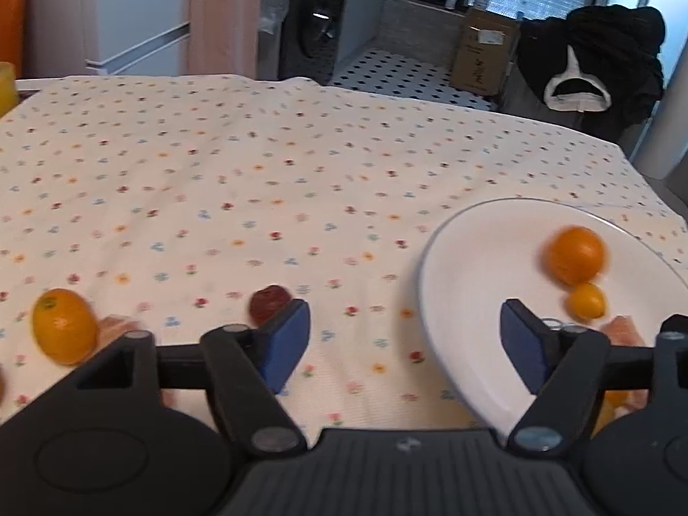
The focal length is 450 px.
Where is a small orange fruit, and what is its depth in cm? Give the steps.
Position in the image: (577, 251)
Opposite edges: (554, 277), (597, 234)
Size in pixels = √((597 − 554)² + (277 − 234)²) = 61 px
Physical size ≈ 4.2 cm
Depth = focal length × physical size ÷ size in pixels = 450 × 4.2 ÷ 61 = 31.0 cm
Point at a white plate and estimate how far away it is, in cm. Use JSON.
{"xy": [479, 262], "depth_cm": 28.4}
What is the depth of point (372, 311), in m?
0.259
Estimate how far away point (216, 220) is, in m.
0.288
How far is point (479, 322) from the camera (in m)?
0.258
